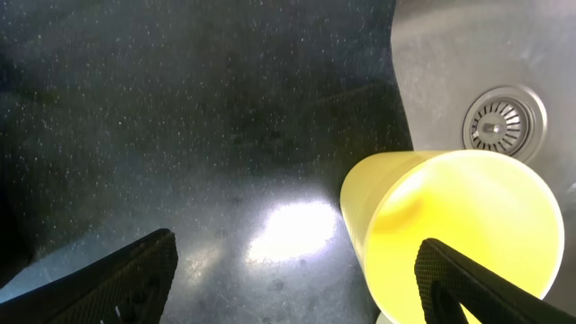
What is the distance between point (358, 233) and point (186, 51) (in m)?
0.14

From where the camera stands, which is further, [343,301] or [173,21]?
[343,301]

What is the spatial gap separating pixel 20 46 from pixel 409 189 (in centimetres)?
25.1

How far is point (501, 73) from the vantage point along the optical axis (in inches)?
7.57

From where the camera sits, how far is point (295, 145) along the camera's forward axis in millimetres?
189

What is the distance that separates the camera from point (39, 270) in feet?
0.61

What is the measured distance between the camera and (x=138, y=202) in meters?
0.19

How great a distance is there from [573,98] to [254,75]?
0.22 meters

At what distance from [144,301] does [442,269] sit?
8.3cm

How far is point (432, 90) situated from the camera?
19.1cm

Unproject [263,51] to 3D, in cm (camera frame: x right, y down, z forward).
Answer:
(-1.1, -6.9, 18.2)

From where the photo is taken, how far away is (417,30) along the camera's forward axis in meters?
0.19

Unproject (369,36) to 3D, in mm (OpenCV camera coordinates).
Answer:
(55, -80, 183)

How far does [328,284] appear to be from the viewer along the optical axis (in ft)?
0.66

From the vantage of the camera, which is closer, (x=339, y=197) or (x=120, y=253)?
(x=120, y=253)

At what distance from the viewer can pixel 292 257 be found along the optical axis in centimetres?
19.6

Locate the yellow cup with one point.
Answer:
(450, 216)

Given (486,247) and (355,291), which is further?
(355,291)
